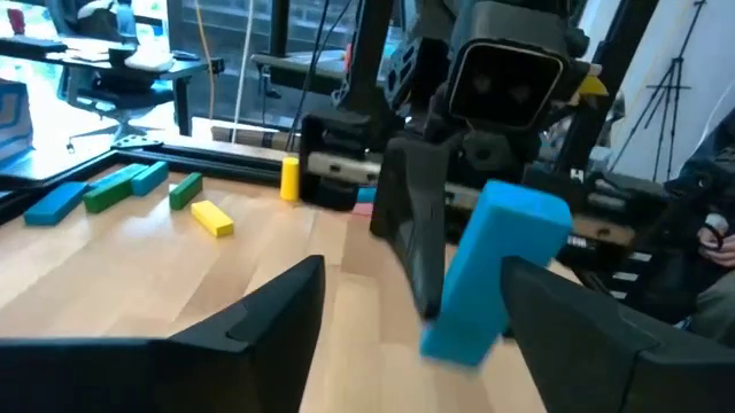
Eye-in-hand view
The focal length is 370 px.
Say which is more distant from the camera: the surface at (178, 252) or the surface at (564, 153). The surface at (564, 153)
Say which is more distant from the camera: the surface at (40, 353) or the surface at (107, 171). The surface at (107, 171)
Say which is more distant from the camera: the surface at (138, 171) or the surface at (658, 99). The surface at (658, 99)
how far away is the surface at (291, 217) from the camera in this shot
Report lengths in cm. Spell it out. Fifty-two centimetres
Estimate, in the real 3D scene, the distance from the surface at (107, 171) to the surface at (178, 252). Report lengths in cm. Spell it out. Twenty-five centimetres
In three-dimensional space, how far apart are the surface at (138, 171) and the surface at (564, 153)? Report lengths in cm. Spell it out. Sixty-five centimetres
